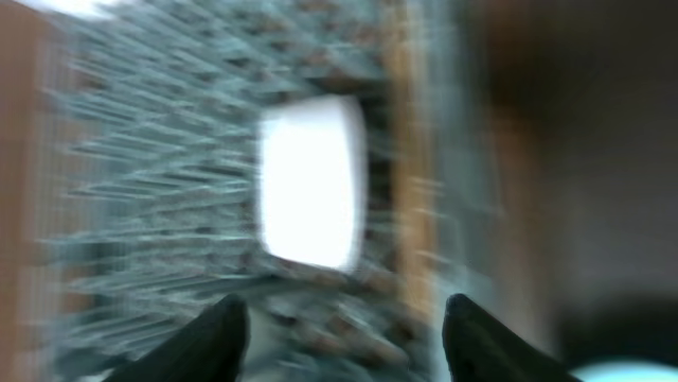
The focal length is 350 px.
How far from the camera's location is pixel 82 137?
1.457 ft

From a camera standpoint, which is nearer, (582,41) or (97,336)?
(582,41)

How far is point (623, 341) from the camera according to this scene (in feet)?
0.623

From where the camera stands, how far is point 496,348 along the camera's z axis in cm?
6.6

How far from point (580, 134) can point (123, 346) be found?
0.524m

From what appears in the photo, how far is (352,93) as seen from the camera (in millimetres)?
293

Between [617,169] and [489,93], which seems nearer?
[617,169]

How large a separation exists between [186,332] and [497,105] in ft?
0.758

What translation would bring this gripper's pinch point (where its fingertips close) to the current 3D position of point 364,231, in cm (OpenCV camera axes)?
(2.0, -0.2, 18.1)

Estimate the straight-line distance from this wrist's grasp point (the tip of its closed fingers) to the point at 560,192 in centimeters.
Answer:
18.2

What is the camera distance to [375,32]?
282 mm

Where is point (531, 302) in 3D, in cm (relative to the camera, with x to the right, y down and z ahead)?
(11.9, 7.0, 21.4)

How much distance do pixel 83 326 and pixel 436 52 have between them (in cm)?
50.9

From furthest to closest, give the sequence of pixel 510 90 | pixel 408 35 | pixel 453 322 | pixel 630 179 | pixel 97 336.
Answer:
pixel 97 336 → pixel 408 35 → pixel 510 90 → pixel 630 179 → pixel 453 322

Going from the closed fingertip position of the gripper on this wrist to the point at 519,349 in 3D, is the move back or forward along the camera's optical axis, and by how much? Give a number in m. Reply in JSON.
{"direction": "back", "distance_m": 0.032}

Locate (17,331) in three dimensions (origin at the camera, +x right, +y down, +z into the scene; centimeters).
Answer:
(-48.7, 21.0, 51.3)

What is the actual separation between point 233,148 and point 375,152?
17.2 cm

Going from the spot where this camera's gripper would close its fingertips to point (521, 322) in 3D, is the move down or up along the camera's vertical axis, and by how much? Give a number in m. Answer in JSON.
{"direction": "down", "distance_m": 0.049}

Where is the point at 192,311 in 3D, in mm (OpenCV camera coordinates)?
(-168, 135, 386)

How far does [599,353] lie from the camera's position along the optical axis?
195 mm

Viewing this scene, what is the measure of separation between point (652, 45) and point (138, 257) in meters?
0.550

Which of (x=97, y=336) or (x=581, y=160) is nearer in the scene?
(x=581, y=160)

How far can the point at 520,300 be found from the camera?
217 millimetres

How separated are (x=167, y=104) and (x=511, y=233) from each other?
0.419 m

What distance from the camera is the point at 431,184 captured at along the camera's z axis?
25.0 cm

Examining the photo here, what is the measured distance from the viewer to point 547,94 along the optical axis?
21.8 cm

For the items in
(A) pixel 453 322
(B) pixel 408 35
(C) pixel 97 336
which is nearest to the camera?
(A) pixel 453 322
